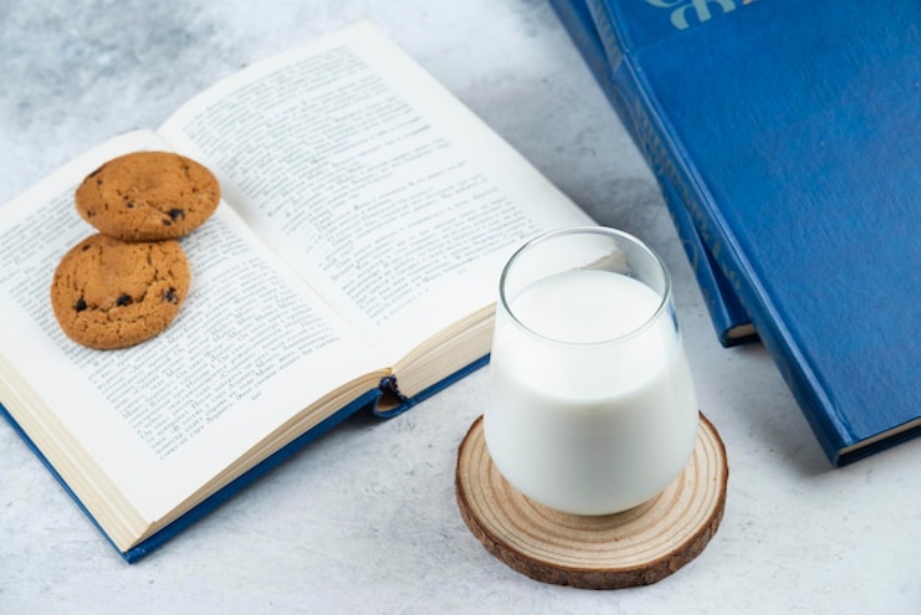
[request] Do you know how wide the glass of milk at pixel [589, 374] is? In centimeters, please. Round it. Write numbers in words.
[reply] Eight centimetres
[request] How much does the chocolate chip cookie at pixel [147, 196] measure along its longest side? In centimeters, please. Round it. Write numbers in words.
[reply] Seven centimetres
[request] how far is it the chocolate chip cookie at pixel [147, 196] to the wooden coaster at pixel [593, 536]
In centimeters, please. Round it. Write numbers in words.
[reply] Twenty-seven centimetres
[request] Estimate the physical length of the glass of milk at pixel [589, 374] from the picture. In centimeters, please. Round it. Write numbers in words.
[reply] Eleven centimetres
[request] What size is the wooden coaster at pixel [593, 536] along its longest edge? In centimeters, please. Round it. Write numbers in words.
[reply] Ten centimetres
